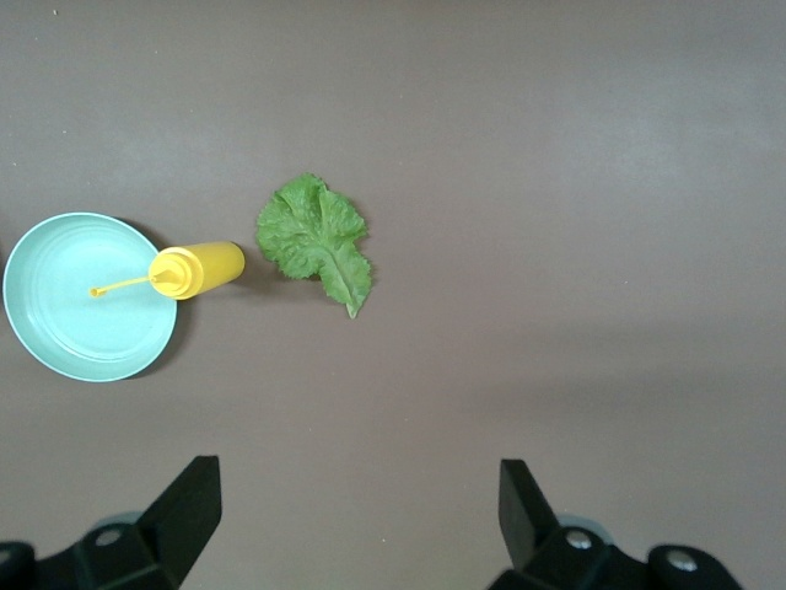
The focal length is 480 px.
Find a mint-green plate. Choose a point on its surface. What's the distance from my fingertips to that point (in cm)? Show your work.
Where the fingertips would meet: at (364, 470), depth ≈ 16.4 cm
Mint-green plate: at (74, 320), depth ≈ 56.7 cm
Forward = object depth − fingertip depth = 56.7 − 16.4 = 40.3 cm
Right of the fingertips ≈ -37.7 cm
Down from the fingertips ≈ -3.2 cm
Total distance = √(forward² + right² + down²) = √(40.3² + (-37.7)² + (-3.2)²) = 55.3 cm
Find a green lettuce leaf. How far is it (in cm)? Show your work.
Position in the image: (317, 240)
Edge pixels: (268, 202), (372, 276)
Size in pixels = √((372 − 268)² + (276 − 202)²) = 128 px
True size ≈ 14.7 cm
Depth = focal length × true size ÷ size in pixels = 480 × 14.7 ÷ 128 = 55.1 cm
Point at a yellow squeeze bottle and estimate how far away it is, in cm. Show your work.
Position in the image: (203, 269)
Edge pixels: (164, 249), (169, 297)
Size in pixels = √((169 − 164)² + (297 − 249)²) = 48 px
True size ≈ 4.2 cm
Depth = focal length × true size ÷ size in pixels = 480 × 4.2 ÷ 48 = 42.0 cm
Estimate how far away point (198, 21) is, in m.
0.52
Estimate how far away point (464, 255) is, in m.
0.56
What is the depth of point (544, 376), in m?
0.58
